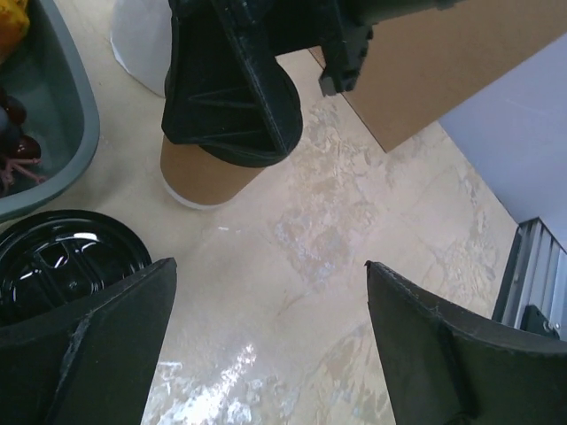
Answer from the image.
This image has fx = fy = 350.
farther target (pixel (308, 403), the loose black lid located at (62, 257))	Pixel (308, 403).
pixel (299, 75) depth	426mm.
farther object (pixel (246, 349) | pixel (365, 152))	Pixel (365, 152).
